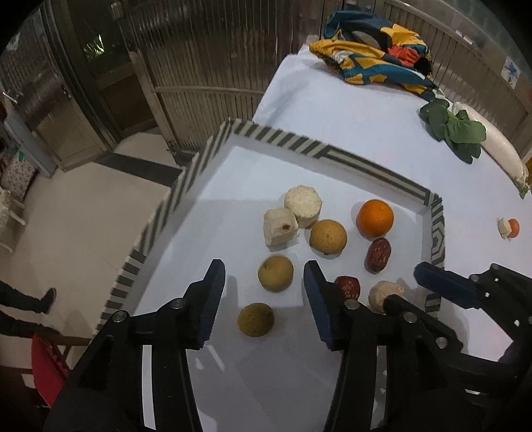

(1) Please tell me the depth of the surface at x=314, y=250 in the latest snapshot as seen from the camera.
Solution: 159 millimetres
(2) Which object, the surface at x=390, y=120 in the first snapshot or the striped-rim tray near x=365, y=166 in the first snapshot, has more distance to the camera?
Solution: the surface at x=390, y=120 in the first snapshot
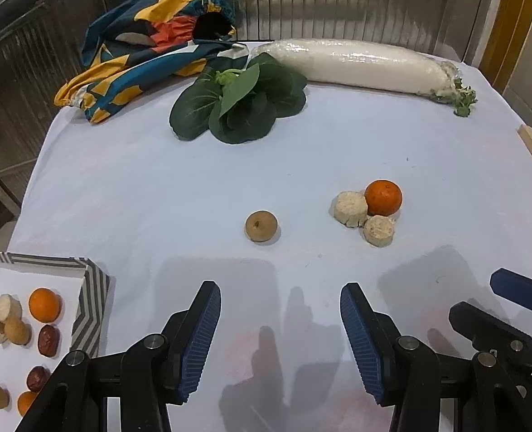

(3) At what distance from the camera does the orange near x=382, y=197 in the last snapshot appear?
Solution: 216 millimetres
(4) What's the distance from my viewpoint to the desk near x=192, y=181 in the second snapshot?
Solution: 270 millimetres
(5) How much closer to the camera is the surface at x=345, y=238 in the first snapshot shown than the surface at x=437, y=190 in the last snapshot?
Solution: 111 millimetres
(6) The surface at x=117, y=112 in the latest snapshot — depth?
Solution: 361 millimetres
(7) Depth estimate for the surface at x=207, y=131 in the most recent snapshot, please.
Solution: 313 millimetres
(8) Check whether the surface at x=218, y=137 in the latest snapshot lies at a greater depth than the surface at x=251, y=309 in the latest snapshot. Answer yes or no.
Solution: yes
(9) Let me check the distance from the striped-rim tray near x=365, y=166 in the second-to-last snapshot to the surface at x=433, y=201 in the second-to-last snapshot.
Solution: 81 millimetres
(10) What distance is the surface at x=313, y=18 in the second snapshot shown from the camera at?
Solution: 450 millimetres
